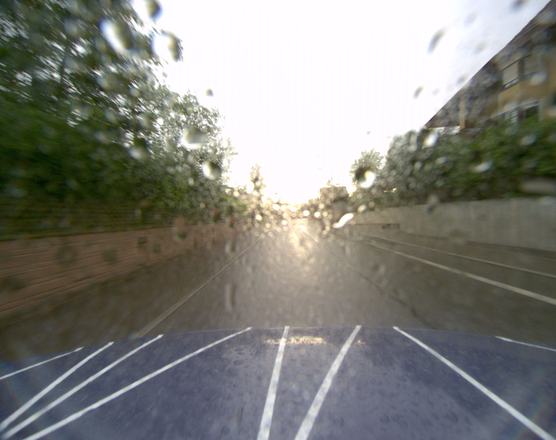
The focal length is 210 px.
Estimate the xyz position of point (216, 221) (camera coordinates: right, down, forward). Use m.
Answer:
(-4.36, 0.15, 15.23)

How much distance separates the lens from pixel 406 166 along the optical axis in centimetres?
1231

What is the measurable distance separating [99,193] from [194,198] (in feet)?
23.0

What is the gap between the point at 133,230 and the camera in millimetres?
7176

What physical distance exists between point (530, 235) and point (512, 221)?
62cm

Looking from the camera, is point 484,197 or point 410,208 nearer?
point 484,197

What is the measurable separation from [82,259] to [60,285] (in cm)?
65

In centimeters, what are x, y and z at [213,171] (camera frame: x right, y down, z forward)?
(-409, -313, 1383)

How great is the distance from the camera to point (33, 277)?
4.01 meters

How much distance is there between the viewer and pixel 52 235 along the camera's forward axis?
4734 millimetres

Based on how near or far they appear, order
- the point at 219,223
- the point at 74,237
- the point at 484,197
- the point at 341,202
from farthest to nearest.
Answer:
the point at 341,202 > the point at 219,223 > the point at 484,197 > the point at 74,237

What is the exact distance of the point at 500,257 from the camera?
21.0ft

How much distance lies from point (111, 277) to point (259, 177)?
57.7 m

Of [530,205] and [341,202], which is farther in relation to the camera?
[341,202]

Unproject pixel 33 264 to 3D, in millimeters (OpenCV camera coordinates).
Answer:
(-4388, 801, 4022)

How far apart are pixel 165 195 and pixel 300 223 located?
30.4 meters

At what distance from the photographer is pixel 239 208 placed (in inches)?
813

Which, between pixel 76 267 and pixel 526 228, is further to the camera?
pixel 526 228

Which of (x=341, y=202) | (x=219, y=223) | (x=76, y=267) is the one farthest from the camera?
(x=341, y=202)

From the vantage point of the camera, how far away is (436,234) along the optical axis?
10415 millimetres

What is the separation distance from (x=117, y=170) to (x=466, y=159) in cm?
1359

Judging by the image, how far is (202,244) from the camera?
11477 mm

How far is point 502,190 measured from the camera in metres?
7.14
